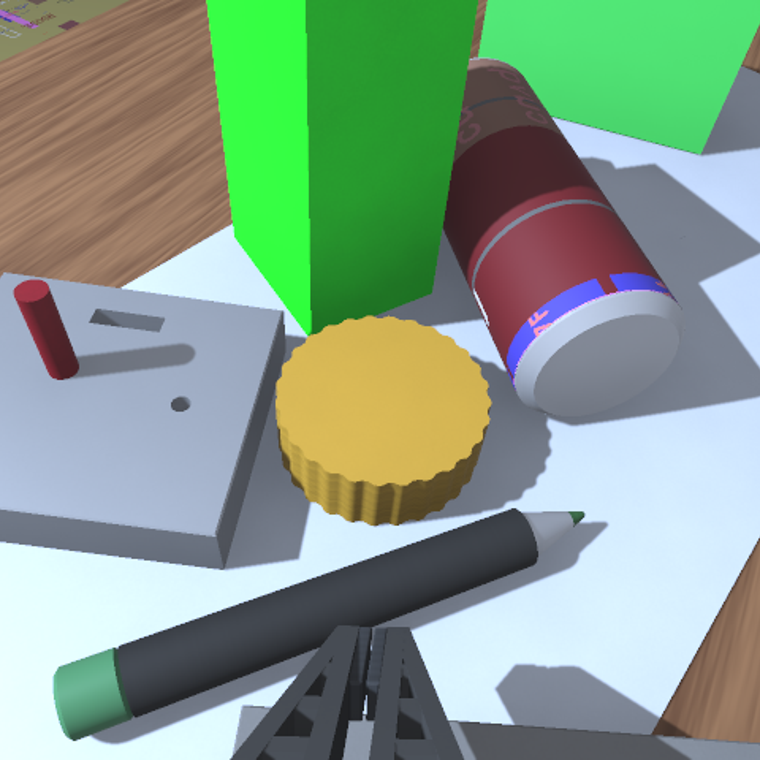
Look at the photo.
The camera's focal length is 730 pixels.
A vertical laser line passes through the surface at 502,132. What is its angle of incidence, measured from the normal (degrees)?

17

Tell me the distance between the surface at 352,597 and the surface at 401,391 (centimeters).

6

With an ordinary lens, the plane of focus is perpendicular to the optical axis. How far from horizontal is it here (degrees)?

40

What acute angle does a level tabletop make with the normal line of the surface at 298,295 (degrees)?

0

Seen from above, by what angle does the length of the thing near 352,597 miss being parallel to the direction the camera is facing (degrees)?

64

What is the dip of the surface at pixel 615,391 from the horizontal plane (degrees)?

90

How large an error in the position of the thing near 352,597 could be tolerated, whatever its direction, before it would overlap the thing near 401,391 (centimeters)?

1

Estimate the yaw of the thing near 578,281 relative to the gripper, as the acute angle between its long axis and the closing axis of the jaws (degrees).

73

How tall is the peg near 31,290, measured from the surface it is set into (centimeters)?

3

